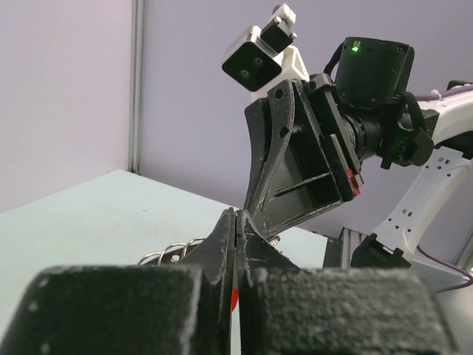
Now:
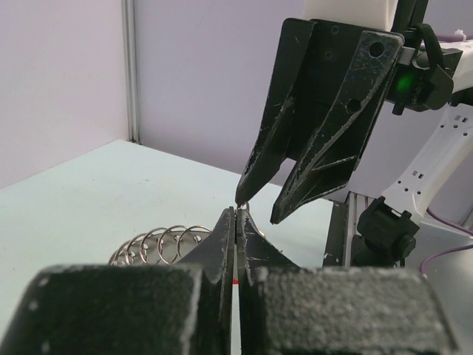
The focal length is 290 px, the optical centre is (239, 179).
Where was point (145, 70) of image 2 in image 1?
[149, 105]
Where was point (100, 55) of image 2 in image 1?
[107, 89]
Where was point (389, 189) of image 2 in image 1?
[381, 226]
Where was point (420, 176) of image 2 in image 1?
[410, 214]
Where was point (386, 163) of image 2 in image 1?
[378, 201]
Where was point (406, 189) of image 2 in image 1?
[396, 227]
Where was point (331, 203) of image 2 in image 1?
[325, 238]
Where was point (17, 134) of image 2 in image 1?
[21, 161]
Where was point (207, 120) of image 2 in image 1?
[206, 153]
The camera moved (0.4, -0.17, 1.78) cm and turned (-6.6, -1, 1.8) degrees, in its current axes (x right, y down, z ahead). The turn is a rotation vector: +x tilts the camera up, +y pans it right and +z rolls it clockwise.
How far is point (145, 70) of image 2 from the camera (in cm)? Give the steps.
Same point in image 1: (149, 105)
Lens distortion: small
Without the rotation = (149, 105) rotated by (6.6, 1, -1.8) degrees = (148, 72)
Parallax in x = 148 - 145 = 3 px, too small to triangulate
Depth by eye ≈ 90.9 cm
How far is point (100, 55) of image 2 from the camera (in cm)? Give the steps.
Same point in image 1: (107, 89)
Lens distortion: small
Without the rotation = (107, 89) rotated by (6.6, 1, -1.8) degrees = (104, 56)
Parallax in x = 104 - 100 = 4 px, too small to triangulate
Depth by eye ≈ 79.3 cm
